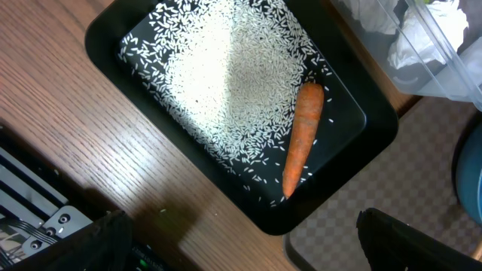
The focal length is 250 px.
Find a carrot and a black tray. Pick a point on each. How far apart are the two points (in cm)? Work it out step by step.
Carrot: at (310, 98), depth ≈ 24.9 cm
Black tray: at (360, 135), depth ≈ 29.1 cm
Gap in the image plane ≈ 8.0 cm
Depth gap = 29.1 − 24.9 = 4.2 cm
Straight-line distance = √(gap in the image plane² + depth gap²) = √(8.0² + 4.2²) = 9.0 cm
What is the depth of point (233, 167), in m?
0.279
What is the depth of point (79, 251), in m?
0.067
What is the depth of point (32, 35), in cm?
23.0
